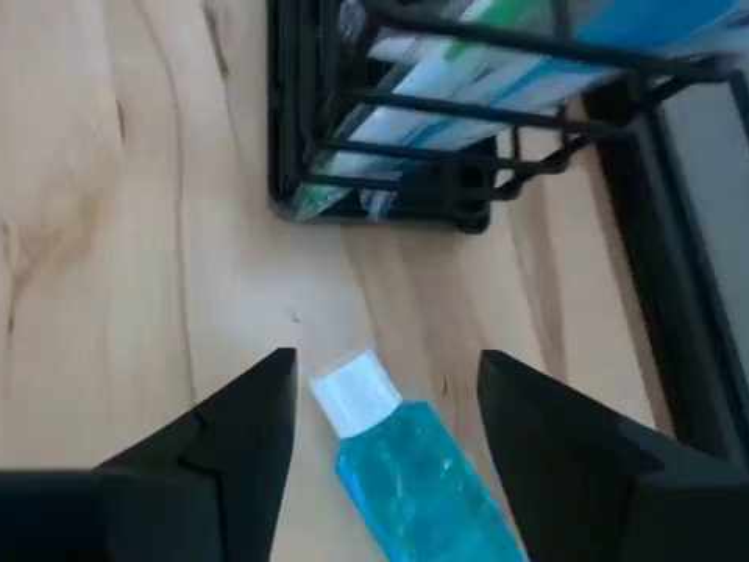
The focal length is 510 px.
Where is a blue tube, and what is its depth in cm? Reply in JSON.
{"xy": [414, 469], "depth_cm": 15.2}
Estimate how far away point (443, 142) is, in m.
0.123
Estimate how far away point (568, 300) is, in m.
0.196
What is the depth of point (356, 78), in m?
0.096
